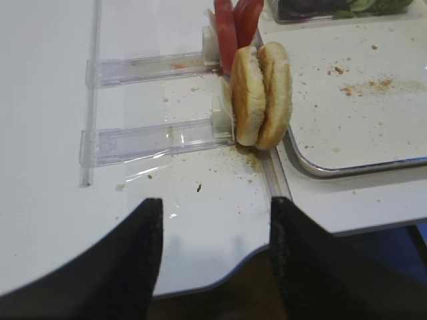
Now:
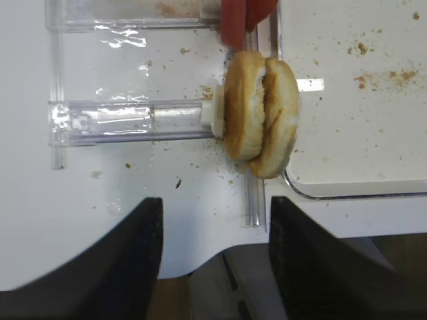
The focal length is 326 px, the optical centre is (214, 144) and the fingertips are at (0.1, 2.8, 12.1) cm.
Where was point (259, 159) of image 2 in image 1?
[265, 123]
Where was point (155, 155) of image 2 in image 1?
[174, 165]
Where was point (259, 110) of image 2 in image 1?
[257, 70]
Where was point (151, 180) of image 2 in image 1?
[172, 187]
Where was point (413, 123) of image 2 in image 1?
[407, 114]
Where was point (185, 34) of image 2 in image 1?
[193, 79]
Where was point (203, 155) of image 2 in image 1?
[220, 161]
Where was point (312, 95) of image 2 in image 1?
[307, 104]
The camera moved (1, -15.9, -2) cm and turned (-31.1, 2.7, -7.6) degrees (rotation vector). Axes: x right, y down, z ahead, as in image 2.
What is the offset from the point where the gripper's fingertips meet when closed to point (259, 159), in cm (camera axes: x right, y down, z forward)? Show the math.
Same point in image 1: (265, 123)
Lens distortion: small
Corrected for the turn = (265, 123) rotated by (31.1, -2.7, 7.6) degrees = (274, -73)
Shift in y = -73 − 159 = -232 px
Pixels from centre = -73 − 144 = -217 px
Depth = (focal length × move down − pixels from centre × move ahead) / shift = (326 × (-15.9) − (-217) × (-2)) / (-232) = (-5183.4 − 434) / (-232) = -5617.4 / (-232) = 24.2 cm
Right of the camera = (x − centre x) × depth / focal length = (259 − 214) × 24.2 / 326 = 3.3 cm
Down from the camera = (y − centre y) × depth / focal length = (159 − 144) × 24.2 / 326 = 1.1 cm
From the fingertips = (right, down, depth) − fingertips = (3.3, 1.1, 24.2) − (0.1, 2.8, 12.1) = (3.2, -1.7, 12.1) cm
Between the fingers? no
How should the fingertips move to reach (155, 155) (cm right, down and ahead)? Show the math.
Same point in image 1: (174, 165)
Lens distortion: small
Corrected for the turn = (174, 165) rotated by (31.1, -2.7, 7.6) degrees = (162, -33)
Shift in y = -33 − 155 = -188 px
Pixels from centre = -33 − 144 = -177 px
Depth = (focal length × move down − pixels from centre × move ahead) / shift = (326 × (-15.9) − (-177) × (-2)) / (-188) = (-5183.4 − 354) / (-188) = -5537.4 / (-188) = 29.5 cm
Right of the camera = (x − centre x) × depth / focal length = (155 − 214) × 29.5 / 326 = -5.3 cm
Down from the camera = (y − centre y) × depth / focal length = (155 − 144) × 29.5 / 326 = 1.0 cm
From the fingertips = (right, down, depth) − fingertips = (-5.3, 1.0, 29.5) − (0.1, 2.8, 12.1) = (-5.4, -1.8, 17.4) cm
Between the fingers? no
